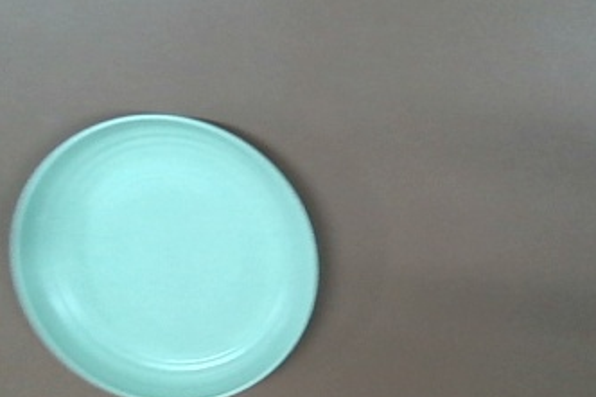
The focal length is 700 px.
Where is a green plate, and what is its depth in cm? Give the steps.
Pixel: (164, 259)
Opposite edges: (9, 260), (318, 260)
Apparent span = 318 − 9 = 309 px
True span ≈ 20.2 cm
Depth = focal length × true span / apparent span = 700 × 20.2 / 309 = 45.8 cm
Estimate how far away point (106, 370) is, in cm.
49.0
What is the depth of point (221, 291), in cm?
48.2
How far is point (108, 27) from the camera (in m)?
0.431
